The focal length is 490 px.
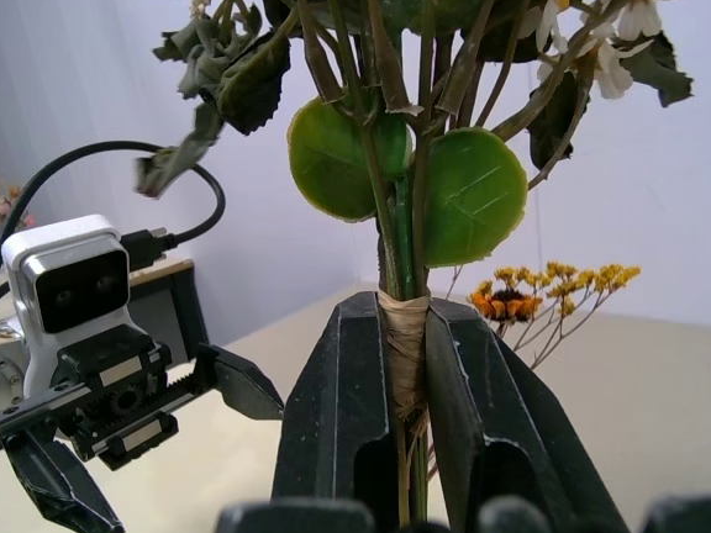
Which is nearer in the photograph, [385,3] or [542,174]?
[385,3]

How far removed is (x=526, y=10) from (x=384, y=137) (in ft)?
0.108

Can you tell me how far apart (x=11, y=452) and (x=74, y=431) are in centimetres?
3.4

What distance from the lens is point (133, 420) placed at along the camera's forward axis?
248 millimetres

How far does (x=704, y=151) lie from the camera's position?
1.815 feet

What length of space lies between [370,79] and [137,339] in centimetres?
21.0

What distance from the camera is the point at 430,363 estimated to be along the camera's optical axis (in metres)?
0.089

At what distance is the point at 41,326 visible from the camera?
0.751 feet

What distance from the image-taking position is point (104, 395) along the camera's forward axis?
23.7cm

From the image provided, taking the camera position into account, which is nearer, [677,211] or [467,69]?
[467,69]

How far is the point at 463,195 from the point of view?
9.1cm

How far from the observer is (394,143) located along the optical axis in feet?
0.298

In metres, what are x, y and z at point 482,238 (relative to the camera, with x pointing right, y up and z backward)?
(0.024, 0.005, -0.092)

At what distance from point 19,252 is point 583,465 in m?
0.242

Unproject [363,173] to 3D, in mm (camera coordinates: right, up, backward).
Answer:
(2, 18, -93)

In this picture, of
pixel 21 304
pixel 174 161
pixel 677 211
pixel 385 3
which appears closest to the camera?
pixel 385 3

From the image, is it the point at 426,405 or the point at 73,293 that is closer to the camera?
the point at 426,405

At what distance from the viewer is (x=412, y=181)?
9.1 centimetres

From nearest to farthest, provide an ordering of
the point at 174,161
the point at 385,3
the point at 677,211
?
the point at 385,3, the point at 174,161, the point at 677,211

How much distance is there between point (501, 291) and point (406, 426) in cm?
20.6

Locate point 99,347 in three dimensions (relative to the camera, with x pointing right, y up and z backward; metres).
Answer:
(-0.127, -0.040, -0.244)

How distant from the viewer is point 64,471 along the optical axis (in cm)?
19.0
